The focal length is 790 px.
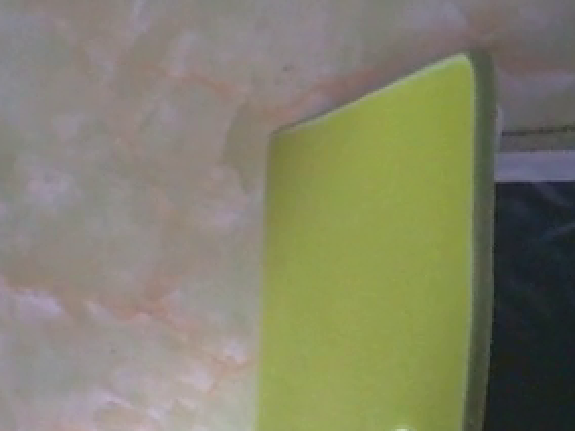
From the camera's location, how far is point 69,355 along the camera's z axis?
0.201 m

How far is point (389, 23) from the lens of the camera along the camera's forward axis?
0.169 m

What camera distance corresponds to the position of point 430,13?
0.542 feet

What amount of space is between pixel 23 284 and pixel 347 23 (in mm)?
111

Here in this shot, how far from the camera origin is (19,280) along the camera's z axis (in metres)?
0.213

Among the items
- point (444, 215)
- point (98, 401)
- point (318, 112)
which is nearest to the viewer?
point (444, 215)

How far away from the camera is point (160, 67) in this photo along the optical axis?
0.197 m

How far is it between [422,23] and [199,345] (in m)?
0.086

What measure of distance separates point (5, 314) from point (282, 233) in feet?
0.317

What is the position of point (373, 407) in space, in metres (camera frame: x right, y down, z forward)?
(0.013, 0.030, 0.121)

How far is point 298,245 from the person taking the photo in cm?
15.4

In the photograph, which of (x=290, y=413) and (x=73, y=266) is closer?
(x=290, y=413)

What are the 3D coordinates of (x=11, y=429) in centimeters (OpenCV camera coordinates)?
(-7.6, 5.9, 20.9)

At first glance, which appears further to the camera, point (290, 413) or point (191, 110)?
point (191, 110)

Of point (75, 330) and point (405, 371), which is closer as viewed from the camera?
point (405, 371)

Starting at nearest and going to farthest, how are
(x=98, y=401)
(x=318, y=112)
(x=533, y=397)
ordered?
(x=533, y=397) → (x=318, y=112) → (x=98, y=401)

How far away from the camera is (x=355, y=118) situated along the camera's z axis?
13.5cm

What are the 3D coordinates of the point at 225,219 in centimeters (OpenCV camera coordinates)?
(-1.4, 0.1, 18.3)

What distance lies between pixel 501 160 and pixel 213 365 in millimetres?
79

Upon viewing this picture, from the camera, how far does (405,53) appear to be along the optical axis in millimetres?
167

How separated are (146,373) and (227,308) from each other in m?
0.028

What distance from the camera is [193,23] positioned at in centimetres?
19.3

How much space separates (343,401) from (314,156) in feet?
0.151
